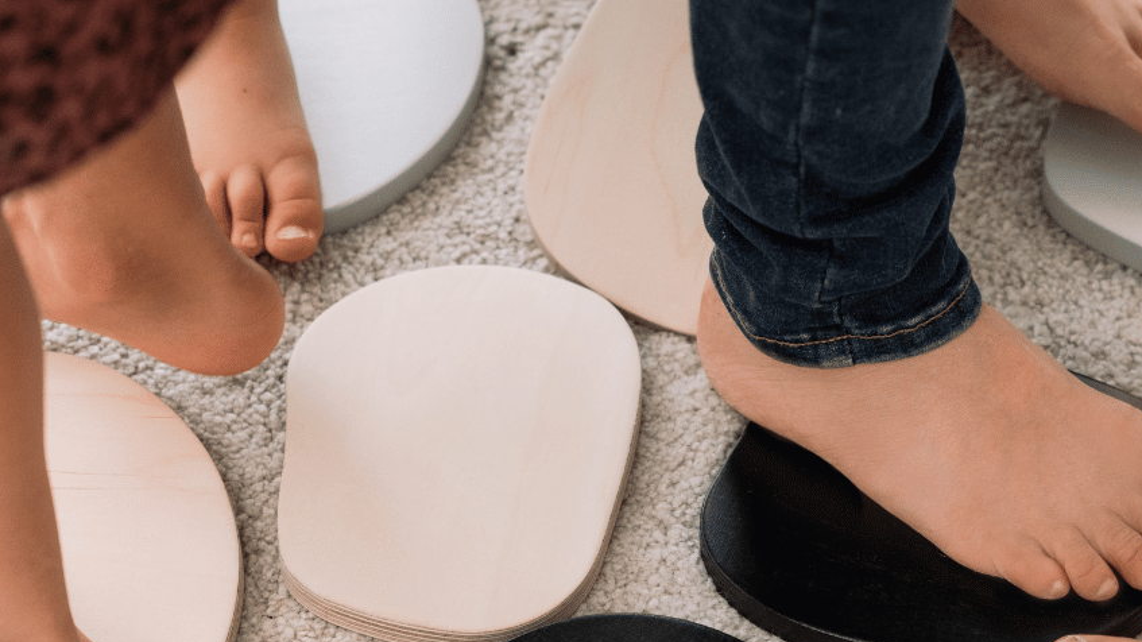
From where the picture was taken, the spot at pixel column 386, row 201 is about 87.6cm away.
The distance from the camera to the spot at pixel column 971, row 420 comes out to 74.0cm.
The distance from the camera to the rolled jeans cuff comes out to 72.2cm.
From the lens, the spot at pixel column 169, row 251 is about 73.7cm away.
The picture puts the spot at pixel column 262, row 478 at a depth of 80.6cm.
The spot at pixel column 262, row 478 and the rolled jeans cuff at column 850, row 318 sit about 24.2cm from each other.
